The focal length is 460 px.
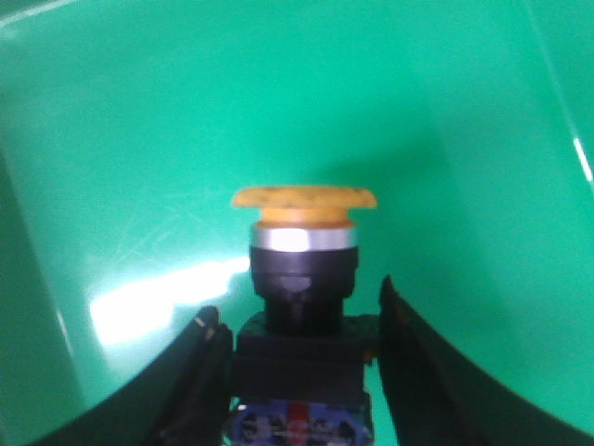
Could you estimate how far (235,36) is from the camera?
0.559 ft

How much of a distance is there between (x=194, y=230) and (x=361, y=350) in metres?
0.096

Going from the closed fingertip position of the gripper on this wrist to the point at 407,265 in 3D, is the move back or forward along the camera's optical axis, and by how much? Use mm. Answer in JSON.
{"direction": "forward", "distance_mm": 52}

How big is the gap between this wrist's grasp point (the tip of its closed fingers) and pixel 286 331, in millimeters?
21

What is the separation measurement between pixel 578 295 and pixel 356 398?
0.121 metres

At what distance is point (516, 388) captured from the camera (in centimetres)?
16.8

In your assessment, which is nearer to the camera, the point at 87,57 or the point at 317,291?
the point at 317,291

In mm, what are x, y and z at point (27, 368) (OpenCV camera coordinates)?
(-93, 54, 160)

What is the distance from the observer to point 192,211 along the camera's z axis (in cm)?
17.0

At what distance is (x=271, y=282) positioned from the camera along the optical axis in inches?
3.90

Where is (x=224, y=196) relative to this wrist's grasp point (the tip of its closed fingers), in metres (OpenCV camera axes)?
(-0.029, -0.038, 0.053)

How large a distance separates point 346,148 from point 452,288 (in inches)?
2.54

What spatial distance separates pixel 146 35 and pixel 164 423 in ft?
0.476

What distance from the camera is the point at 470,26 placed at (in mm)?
171

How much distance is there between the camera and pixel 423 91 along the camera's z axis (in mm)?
170

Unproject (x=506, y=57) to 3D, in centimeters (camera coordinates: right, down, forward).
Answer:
(7.9, -5.7, 17.1)

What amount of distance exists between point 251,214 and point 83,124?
7.1cm

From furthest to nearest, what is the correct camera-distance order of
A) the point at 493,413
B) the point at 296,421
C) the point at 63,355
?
the point at 63,355
the point at 296,421
the point at 493,413

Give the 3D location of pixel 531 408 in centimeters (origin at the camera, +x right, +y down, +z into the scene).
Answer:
(3.6, 3.0, 7.0)

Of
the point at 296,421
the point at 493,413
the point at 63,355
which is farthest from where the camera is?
the point at 63,355

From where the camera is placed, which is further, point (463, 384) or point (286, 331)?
point (286, 331)

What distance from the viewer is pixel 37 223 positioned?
0.170 meters

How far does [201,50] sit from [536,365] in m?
0.169

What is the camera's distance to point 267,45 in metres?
0.171

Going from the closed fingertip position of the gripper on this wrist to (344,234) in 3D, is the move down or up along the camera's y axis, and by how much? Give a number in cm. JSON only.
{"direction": "up", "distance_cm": 2.7}

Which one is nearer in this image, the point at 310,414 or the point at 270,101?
the point at 310,414

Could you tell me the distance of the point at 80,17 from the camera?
0.172 meters
